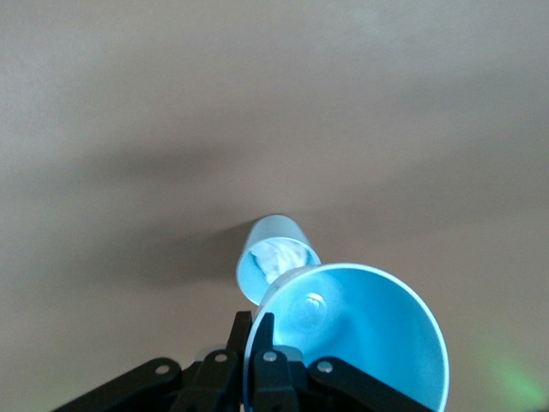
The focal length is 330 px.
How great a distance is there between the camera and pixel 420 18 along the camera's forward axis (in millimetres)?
308

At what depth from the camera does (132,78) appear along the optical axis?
1.037 ft

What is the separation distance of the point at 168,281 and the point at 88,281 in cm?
9.3

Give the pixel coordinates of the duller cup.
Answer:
(273, 257)

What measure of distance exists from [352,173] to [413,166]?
0.066 meters

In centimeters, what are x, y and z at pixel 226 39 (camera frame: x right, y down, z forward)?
(-4.7, -15.7, 30.9)

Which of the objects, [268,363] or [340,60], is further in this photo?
[340,60]

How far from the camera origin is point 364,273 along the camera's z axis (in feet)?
0.567

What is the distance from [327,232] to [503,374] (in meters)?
0.339

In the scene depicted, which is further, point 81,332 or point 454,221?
point 81,332

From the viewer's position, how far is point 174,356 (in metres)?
0.420

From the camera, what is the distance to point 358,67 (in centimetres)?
32.0

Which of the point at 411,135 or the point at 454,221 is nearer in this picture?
the point at 411,135

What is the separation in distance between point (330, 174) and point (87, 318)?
33.7 centimetres

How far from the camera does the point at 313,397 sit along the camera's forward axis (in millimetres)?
106

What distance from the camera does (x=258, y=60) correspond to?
316 mm

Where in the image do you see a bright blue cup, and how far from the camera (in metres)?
(360, 335), 0.185 metres

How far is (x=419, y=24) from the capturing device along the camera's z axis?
0.310 meters

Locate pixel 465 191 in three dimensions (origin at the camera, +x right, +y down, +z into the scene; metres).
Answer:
(0.211, -0.017, 0.368)
